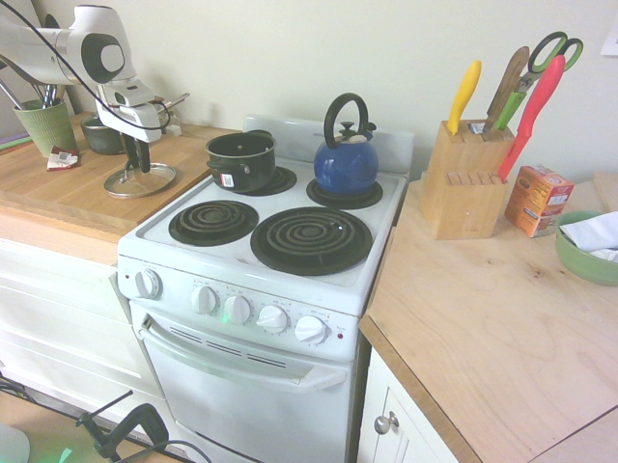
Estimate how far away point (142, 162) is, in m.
0.88
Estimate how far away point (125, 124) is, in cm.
83.2
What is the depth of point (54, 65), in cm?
66.2
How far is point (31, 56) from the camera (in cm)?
65.7
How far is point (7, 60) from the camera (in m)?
0.65
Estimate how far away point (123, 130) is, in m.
0.85
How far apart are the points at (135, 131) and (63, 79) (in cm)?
16.1
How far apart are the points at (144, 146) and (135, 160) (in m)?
0.08
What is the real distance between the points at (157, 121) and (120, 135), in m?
0.14
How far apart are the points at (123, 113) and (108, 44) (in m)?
0.16
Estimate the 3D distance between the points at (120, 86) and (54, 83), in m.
0.12
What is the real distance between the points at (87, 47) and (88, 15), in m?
0.09
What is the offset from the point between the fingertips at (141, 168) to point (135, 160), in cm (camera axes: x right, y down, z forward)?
-1.5, -1.9, 0.2
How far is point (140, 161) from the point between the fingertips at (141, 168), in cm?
4.2
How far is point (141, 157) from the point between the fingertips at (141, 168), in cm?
5.3
